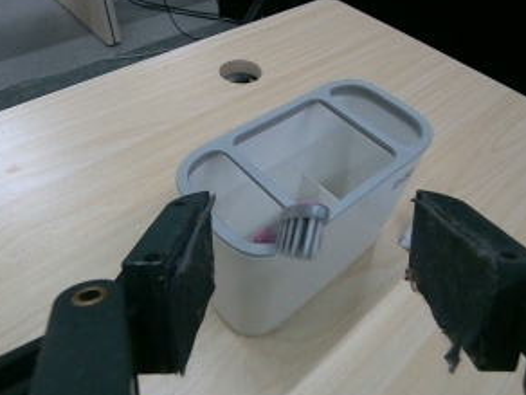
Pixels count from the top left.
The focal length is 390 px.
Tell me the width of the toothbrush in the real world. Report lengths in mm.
20 mm
